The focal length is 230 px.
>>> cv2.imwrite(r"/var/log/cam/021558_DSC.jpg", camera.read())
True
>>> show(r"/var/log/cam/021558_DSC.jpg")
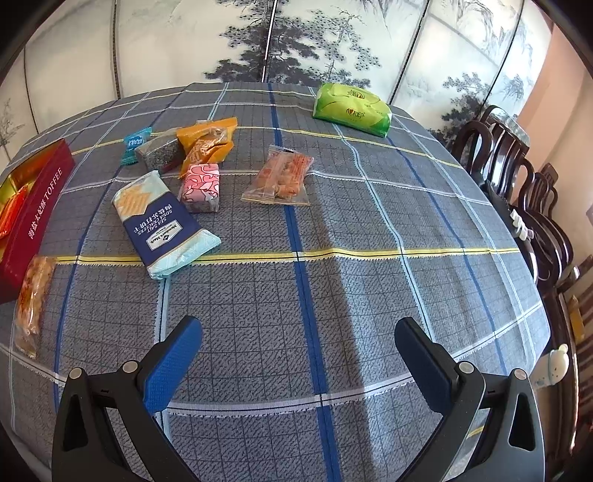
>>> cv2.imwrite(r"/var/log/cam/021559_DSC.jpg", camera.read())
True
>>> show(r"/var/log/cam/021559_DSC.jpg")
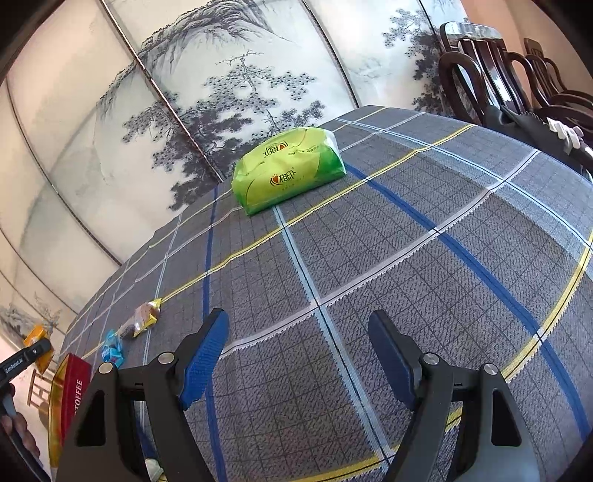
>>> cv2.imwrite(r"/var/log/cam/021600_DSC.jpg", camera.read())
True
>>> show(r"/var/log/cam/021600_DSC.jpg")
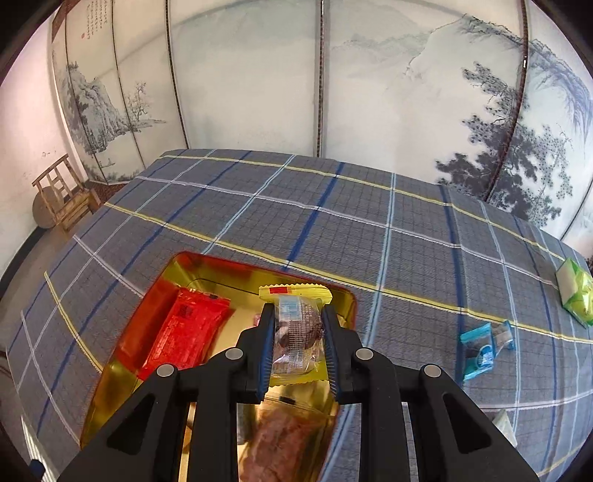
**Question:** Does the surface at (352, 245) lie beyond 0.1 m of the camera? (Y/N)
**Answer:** Y.

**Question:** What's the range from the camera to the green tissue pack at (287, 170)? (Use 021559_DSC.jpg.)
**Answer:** Approx. 0.248 m.

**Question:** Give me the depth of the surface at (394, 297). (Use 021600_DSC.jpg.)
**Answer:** Approx. 0.225 m.

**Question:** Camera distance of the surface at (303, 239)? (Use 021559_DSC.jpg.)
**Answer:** Approx. 0.213 m.

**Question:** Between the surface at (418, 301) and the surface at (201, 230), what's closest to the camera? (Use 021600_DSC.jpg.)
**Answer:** The surface at (418, 301).

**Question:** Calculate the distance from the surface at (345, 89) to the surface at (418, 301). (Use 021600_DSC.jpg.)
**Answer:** Approx. 0.494 m.

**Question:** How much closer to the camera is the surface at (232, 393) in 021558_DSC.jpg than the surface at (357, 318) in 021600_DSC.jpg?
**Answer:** 0.093 m.

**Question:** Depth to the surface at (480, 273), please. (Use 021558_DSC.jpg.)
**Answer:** Approx. 0.216 m.

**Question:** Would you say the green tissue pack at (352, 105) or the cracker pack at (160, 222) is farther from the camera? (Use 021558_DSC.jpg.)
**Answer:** The green tissue pack.

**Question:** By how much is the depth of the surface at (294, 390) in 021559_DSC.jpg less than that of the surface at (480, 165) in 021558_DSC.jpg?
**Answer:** 0.573 m.

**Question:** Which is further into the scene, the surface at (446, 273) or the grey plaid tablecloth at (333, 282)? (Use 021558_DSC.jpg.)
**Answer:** The surface at (446, 273).

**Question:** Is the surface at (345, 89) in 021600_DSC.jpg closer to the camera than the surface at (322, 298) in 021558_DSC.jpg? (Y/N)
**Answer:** N.

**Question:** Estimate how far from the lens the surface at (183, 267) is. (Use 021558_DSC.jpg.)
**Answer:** Approx. 0.160 m.

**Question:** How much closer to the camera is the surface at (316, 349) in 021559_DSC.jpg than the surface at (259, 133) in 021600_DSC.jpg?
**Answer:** 0.472 m.

